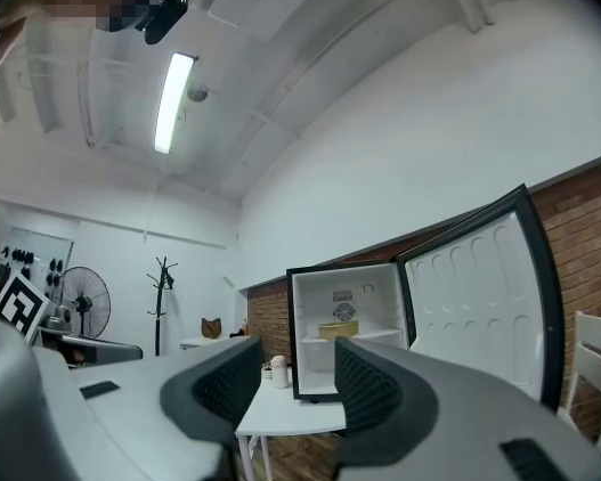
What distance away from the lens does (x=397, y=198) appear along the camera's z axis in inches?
36.46

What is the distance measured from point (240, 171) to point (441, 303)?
2658 millimetres

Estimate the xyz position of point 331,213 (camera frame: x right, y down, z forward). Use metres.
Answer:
(0.234, -0.206, 1.297)

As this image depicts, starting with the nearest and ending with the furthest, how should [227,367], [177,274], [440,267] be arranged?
[227,367] < [440,267] < [177,274]

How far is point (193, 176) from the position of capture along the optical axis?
2321mm

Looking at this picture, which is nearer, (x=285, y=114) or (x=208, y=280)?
(x=285, y=114)

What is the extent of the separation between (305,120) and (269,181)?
89.0 cm

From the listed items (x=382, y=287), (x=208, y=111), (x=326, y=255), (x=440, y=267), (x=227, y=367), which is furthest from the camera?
(x=208, y=111)

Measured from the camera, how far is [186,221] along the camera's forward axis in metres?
2.243

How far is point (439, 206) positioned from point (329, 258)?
2.522ft

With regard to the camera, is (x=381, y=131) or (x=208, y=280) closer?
(x=381, y=131)

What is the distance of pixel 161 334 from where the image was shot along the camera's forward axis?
5.072ft

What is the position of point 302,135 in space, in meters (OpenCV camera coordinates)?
(0.029, -1.253, 1.884)

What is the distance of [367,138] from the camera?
1.151 metres

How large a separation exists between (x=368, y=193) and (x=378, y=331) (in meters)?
0.841

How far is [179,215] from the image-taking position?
2.192 m

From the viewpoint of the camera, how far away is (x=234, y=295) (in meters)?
2.387

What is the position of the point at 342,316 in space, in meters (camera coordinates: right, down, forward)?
(0.189, 0.335, 0.704)

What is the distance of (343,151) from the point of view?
1.319 metres

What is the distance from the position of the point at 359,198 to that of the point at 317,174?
559 mm

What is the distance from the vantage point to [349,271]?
1.986 feet

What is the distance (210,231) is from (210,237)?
3.75 inches

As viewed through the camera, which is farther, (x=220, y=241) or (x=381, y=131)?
(x=220, y=241)
